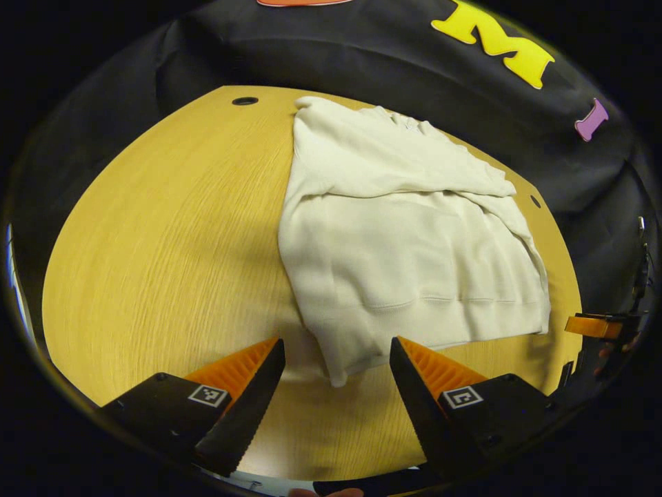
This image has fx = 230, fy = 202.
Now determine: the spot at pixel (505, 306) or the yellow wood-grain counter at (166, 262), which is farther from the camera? The spot at pixel (505, 306)
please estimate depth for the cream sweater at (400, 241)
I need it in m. 0.195 meters
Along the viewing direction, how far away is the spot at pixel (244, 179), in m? 0.211 meters
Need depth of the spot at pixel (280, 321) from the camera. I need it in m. 0.152 meters
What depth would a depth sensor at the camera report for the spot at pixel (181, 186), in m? 0.192 meters
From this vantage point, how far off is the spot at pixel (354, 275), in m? 0.172 meters
